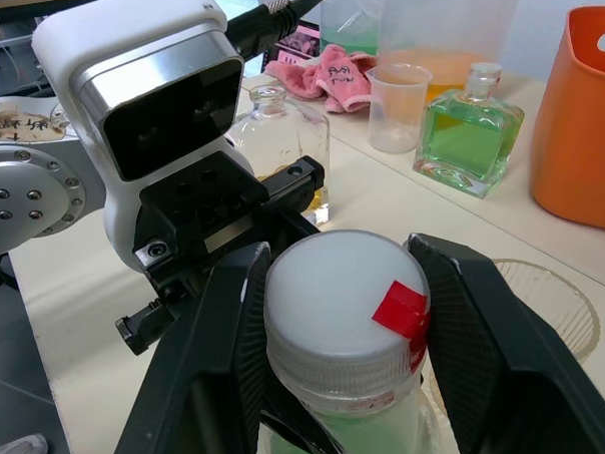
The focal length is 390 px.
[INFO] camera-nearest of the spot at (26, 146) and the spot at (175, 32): the spot at (175, 32)
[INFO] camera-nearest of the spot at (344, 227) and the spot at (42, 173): the spot at (42, 173)
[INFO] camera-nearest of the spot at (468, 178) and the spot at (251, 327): the spot at (251, 327)
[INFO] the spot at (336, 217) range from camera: 40.2 cm
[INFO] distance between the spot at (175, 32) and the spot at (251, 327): 7.1 cm
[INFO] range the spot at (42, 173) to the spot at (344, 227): 27.2 cm
